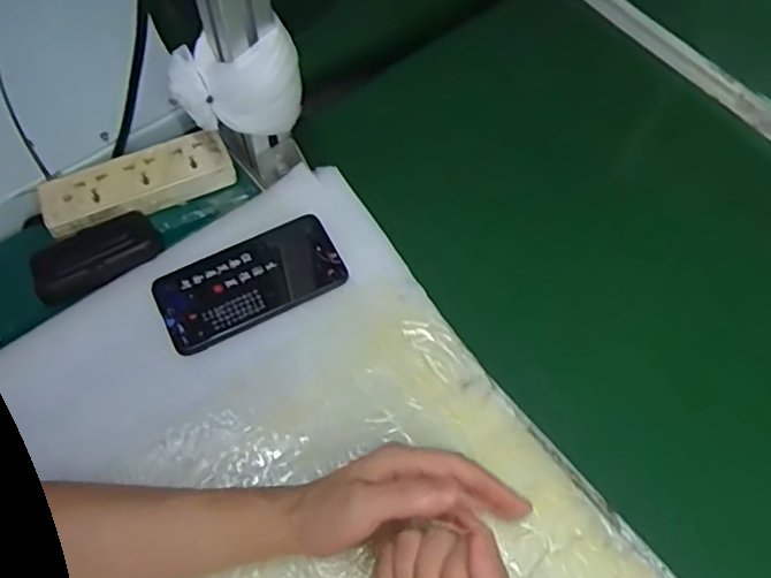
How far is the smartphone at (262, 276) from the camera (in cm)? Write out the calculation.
Opposite edges: (164, 322), (333, 243)
True size across the line of sight ≈ 16.0 cm
Size in the image = sqrt((333 - 164)^2 + (322 - 243)^2) = 187 px
Focal length ≈ 650 px
Depth = focal length * true size / size in the image = 650 * 16.0 / 187 = 55.6 cm
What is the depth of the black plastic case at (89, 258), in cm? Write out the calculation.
Opposite edges: (33, 287), (154, 226)
True size across the line of sight ≈ 11.8 cm
Size in the image = sqrt((154 - 33)^2 + (287 - 226)^2) = 136 px
Depth = focal length * true size / size in the image = 650 * 11.8 / 136 = 56.4 cm
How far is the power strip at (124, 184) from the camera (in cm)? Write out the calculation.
Opposite edges: (41, 216), (229, 154)
True size across the line of sight ≈ 18.1 cm
Size in the image = sqrt((229 - 41)^2 + (216 - 154)^2) = 198 px
Depth = focal length * true size / size in the image = 650 * 18.1 / 198 = 59.4 cm
